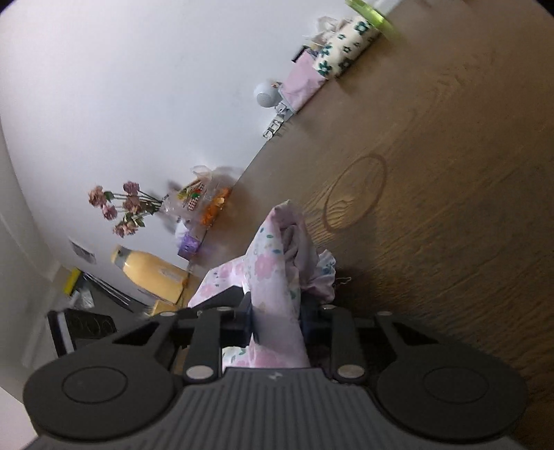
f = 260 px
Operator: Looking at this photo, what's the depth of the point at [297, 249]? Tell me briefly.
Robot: Relative to the camera, the point at [297, 249] sits at a depth of 5.1 in.
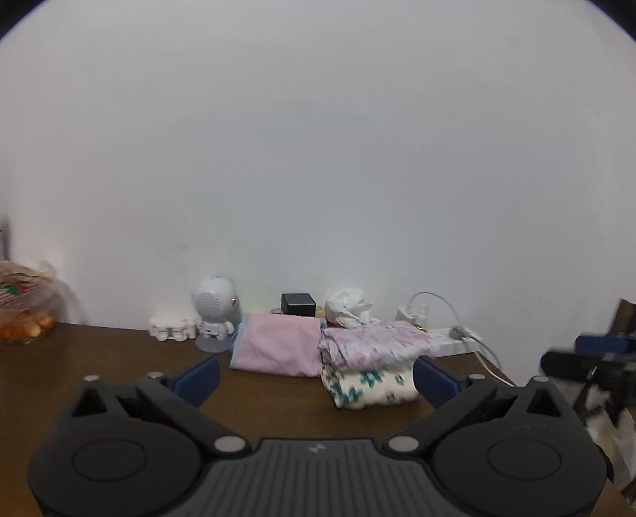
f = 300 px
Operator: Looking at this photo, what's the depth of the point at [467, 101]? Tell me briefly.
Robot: Relative to the camera, the point at [467, 101] sits at a depth of 19.1 in.
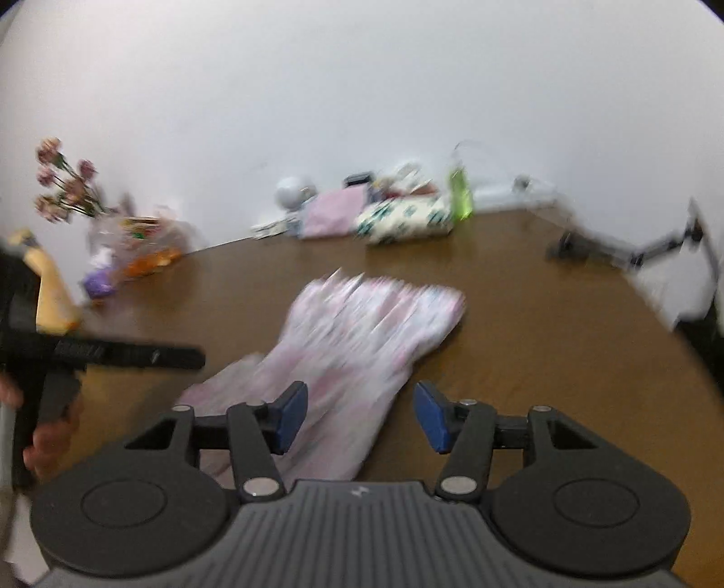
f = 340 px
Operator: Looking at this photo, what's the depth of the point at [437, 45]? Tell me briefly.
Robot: Relative to the camera, the point at [437, 45] sits at a depth of 19.9 in.
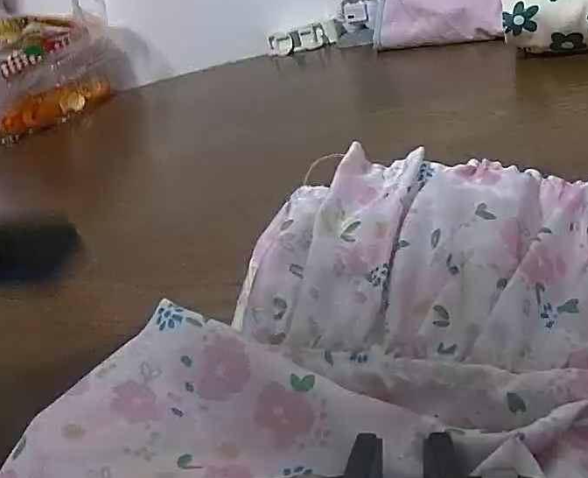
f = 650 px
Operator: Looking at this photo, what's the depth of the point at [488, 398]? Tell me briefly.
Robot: Relative to the camera, the point at [488, 398] sits at a depth of 5.6 in.
